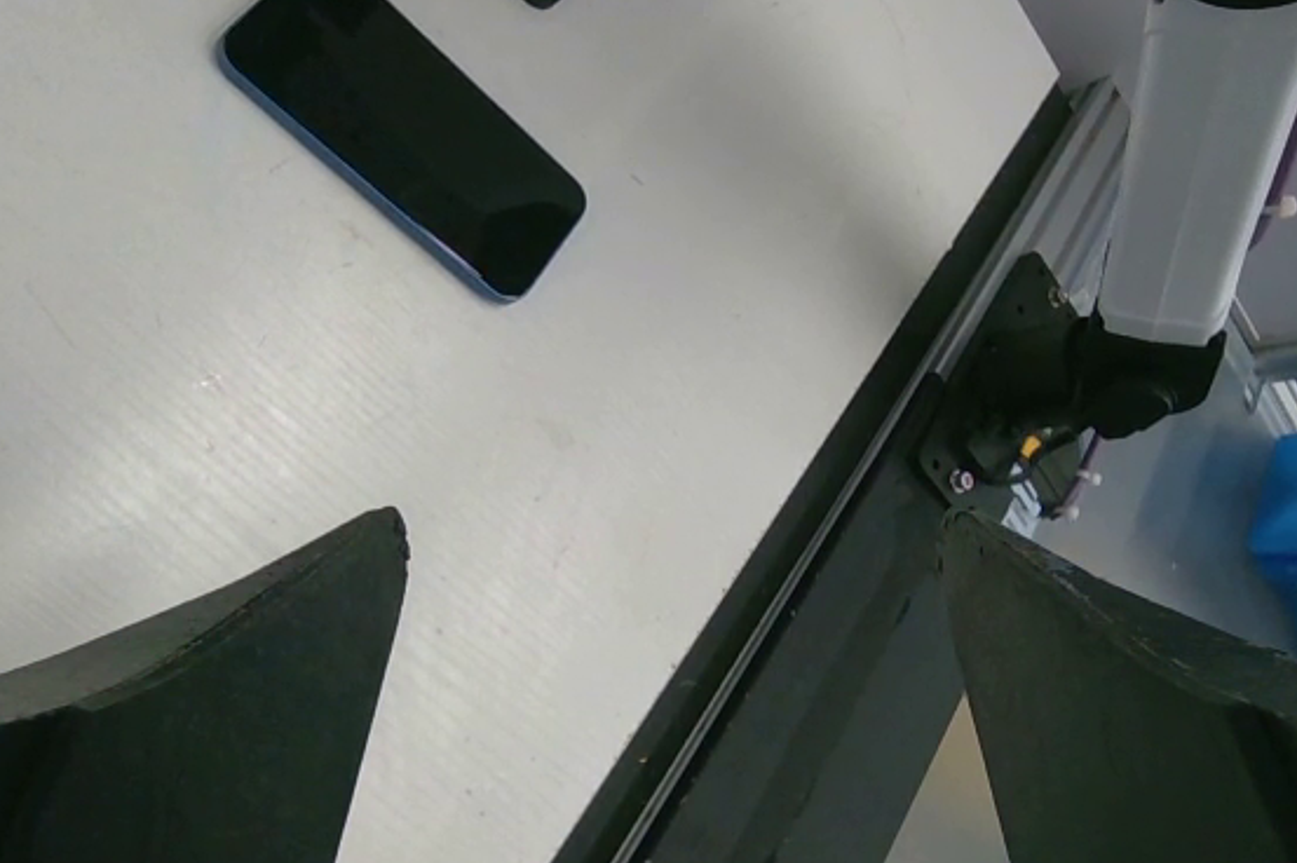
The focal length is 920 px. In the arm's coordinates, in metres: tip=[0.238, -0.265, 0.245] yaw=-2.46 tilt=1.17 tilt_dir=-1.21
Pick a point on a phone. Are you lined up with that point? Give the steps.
Phone: at (324, 52)
Spot straight below the gripper: (294, 564)
Gap right in the image ~ -0.005 m (measured parallel to the ground, though from here the point appears right of the landing spot)
Gap up in the image ~ 0.195 m
Image right, in the arm's axes = (cos(yaw), sin(yaw)) = (cos(-2.46), sin(-2.46)) = (-0.777, -0.630)
Image up, in the arm's axes = (-sin(yaw), cos(yaw)) = (0.630, -0.777)
Move = gap right * image right + gap up * image up = -0.005 * (-0.777, -0.630) + 0.195 * (0.630, -0.777) = (0.127, -0.148) m
New position = tip + move = (0.238, -0.265) + (0.127, -0.148) = (0.365, -0.413) m
Length of the move = sqrt(0.127**2 + (-0.148)**2) = 0.195 m
Lined up (within 0.02 m)? 0.195 >= 0.02, so no
